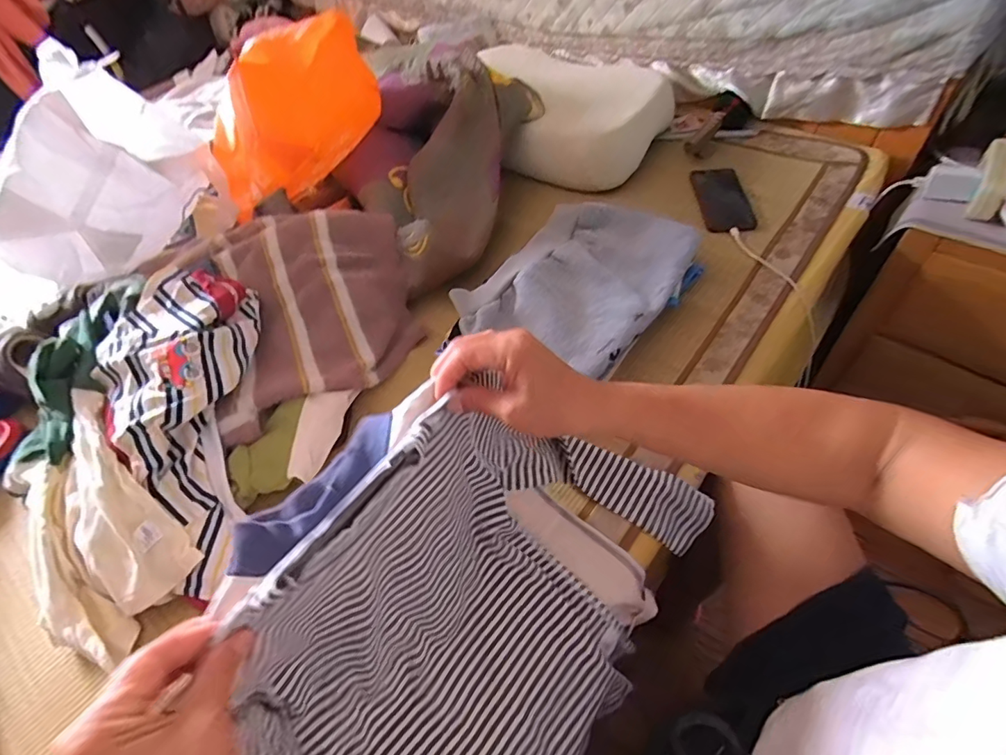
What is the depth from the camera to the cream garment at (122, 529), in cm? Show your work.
Edges: (74, 390), (109, 670)
Actual span across the view ≈ 28.7 cm
Apparent span = sqrt((109 - 74)^2 + (670 - 390)^2) = 282 px
Focal length ≈ 500 px
Distance from the camera = focal length * actual span / apparent span = 500 * 28.7 / 282 = 50.9 cm
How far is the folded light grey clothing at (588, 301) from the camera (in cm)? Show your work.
Edges: (458, 328), (699, 237)
Actual span across the view ≈ 36.2 cm
Apparent span = sqrt((699 - 458)^2 + (328 - 237)^2) = 258 px
Distance from the camera = focal length * actual span / apparent span = 500 * 36.2 / 258 = 70.2 cm
